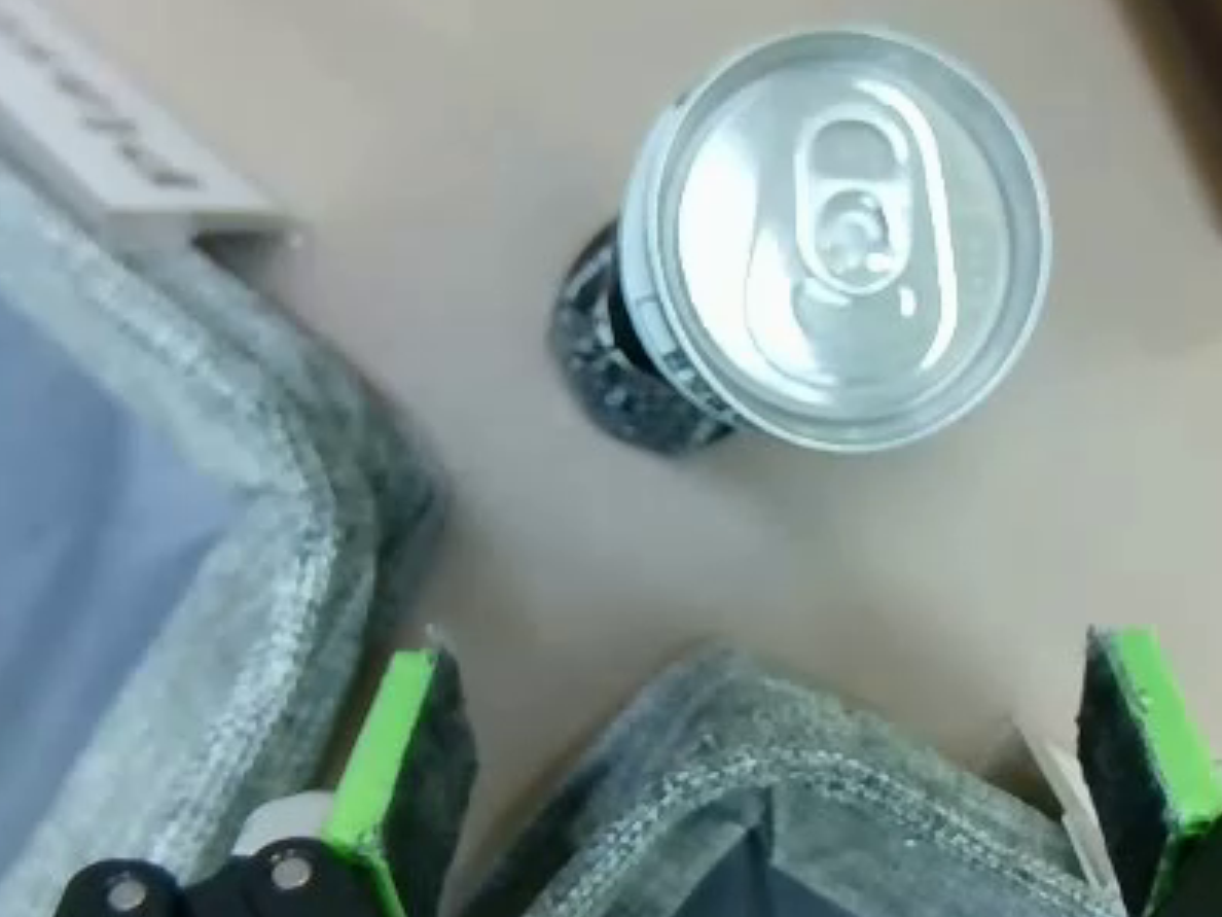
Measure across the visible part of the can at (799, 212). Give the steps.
True span ≈ 5.0 cm
Edge pixels: (796, 35), (803, 443)
Span in pixels = √((803 - 796)² + (443 - 35)²) = 408 px
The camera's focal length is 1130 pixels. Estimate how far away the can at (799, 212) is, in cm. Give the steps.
Depth = focal length × true span / span in pixels = 1130 × 5.0 / 408 = 13.8 cm
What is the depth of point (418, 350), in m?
0.250
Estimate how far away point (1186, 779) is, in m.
0.099
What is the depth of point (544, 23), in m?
0.265
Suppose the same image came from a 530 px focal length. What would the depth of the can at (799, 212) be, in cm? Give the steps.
Depth = focal length × true span / span in pixels = 530 × 5.0 / 408 = 6.5 cm
